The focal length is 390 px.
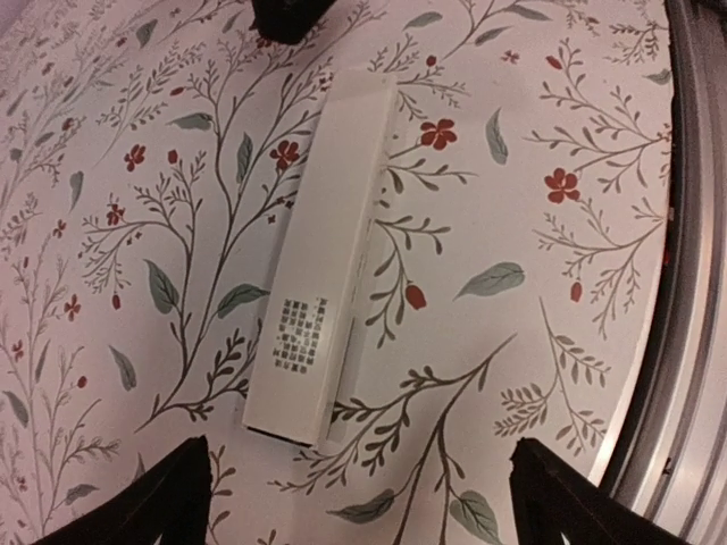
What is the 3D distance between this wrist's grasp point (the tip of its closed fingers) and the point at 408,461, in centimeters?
5.6

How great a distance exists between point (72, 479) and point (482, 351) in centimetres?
22.5

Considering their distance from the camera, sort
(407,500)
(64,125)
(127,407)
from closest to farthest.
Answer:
(407,500), (127,407), (64,125)

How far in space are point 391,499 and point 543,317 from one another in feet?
0.317

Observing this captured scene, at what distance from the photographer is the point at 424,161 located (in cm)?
17.0

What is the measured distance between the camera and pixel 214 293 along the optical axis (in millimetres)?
166

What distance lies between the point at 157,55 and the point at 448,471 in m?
0.297

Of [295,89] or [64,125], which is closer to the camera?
[295,89]

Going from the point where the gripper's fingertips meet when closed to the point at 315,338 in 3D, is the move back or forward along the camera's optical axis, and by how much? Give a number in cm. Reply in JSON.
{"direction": "forward", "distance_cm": 3.5}

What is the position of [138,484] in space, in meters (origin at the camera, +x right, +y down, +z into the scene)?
(-0.048, 0.047, 0.066)

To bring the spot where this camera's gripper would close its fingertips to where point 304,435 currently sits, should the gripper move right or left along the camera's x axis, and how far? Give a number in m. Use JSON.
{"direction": "left", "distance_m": 0.019}

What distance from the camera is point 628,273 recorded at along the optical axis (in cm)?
14.6

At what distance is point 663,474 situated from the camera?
0.121 metres

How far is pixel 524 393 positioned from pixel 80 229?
0.246 meters

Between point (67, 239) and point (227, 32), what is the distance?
0.164 m

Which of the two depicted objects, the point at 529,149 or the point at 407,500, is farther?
the point at 529,149

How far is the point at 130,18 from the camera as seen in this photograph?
23.5 cm

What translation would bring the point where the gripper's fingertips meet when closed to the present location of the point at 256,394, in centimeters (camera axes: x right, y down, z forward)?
(-3.6, -0.8, 3.2)

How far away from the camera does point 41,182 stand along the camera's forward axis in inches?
7.99

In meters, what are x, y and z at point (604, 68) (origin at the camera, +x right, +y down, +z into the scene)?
(0.141, -0.114, 0.173)

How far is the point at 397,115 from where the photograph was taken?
177mm

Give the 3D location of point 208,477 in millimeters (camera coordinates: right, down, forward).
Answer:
(-42, 59, 92)

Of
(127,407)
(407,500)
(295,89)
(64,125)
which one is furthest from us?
(64,125)

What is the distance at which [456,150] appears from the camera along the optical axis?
16.9cm

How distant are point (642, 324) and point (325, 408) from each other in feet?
0.458

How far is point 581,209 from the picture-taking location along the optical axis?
0.156 metres

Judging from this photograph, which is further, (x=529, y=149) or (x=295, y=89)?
(x=295, y=89)
